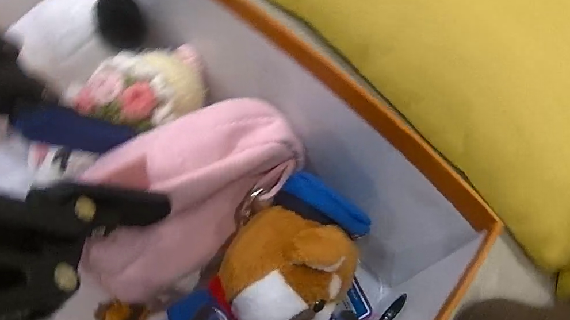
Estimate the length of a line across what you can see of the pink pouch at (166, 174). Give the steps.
Physical size ≈ 6.3 cm
Edges: (134, 138), (225, 241)
Size in the image = √((225 − 134)² + (241 − 138)²) = 137 px
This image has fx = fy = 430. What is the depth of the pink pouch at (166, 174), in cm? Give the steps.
Depth = focal length × physical size ÷ size in the image = 430 × 6.3 ÷ 137 = 19.8 cm
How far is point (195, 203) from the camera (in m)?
0.182
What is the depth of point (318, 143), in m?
0.211
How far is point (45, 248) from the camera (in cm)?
11.7
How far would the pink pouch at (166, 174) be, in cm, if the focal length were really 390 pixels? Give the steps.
Depth = focal length × physical size ÷ size in the image = 390 × 6.3 ÷ 137 = 17.9 cm
